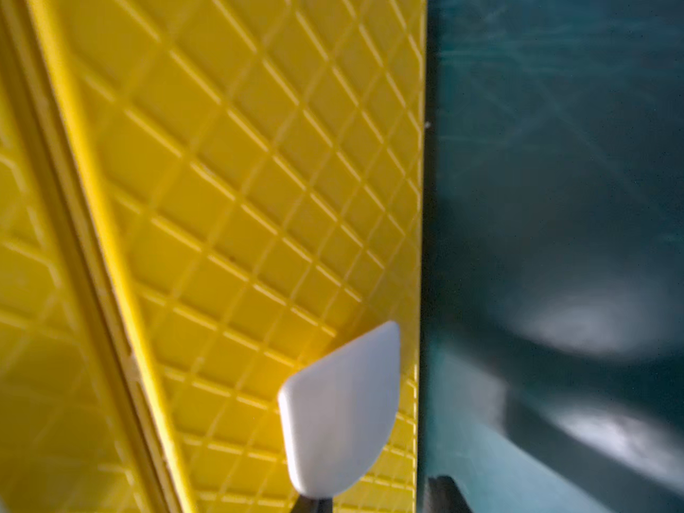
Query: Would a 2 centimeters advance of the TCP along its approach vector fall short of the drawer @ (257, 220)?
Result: No
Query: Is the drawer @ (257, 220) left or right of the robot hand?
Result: left
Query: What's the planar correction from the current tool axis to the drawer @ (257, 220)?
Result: Left: 2.7 centimeters and up: 7.0 centimeters
